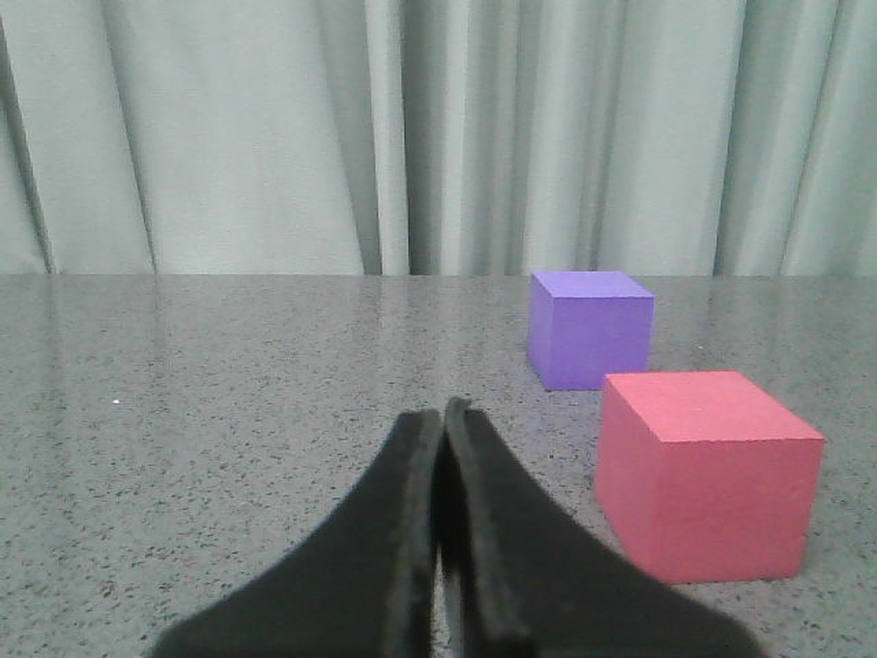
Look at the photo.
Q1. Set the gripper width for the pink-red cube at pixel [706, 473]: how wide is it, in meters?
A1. Approximately 0.087 meters.

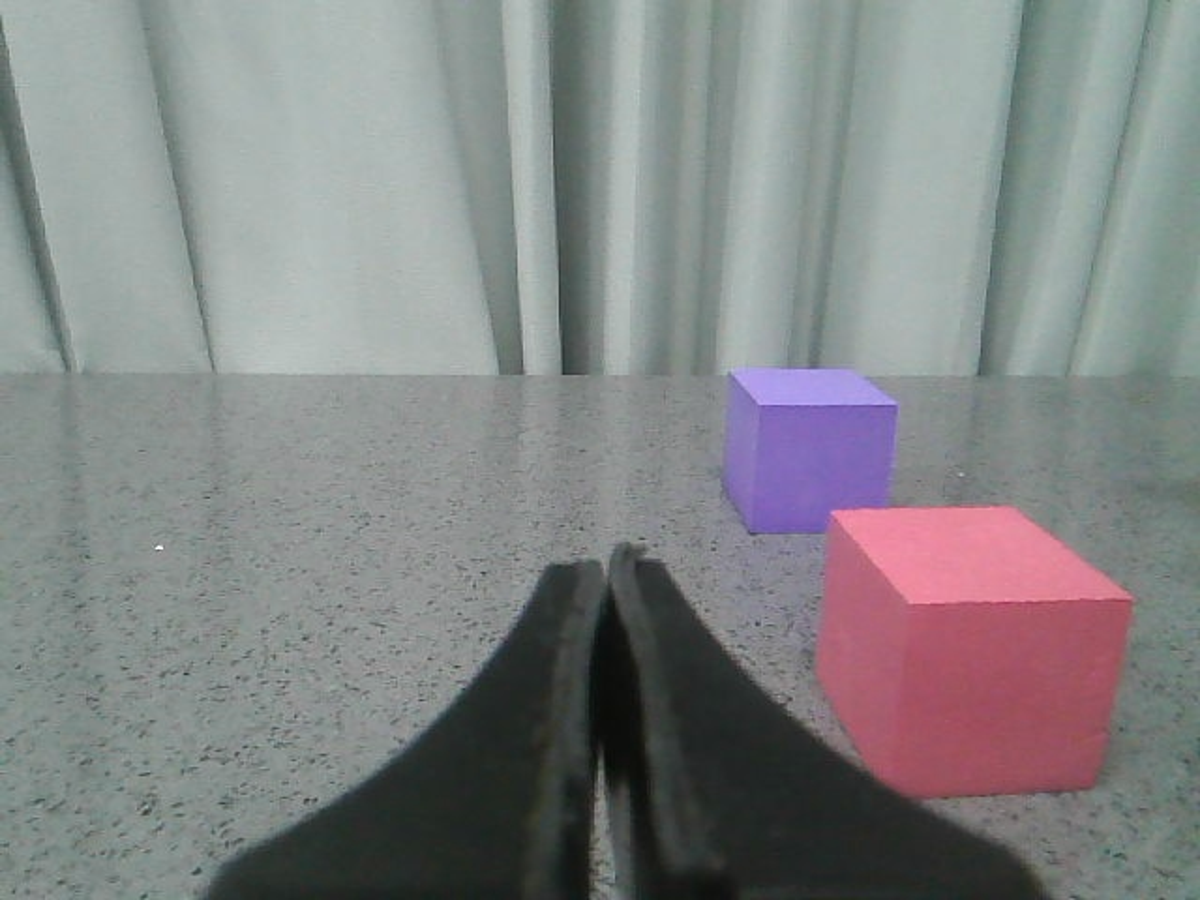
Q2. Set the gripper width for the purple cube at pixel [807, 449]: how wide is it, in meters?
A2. Approximately 0.081 meters.

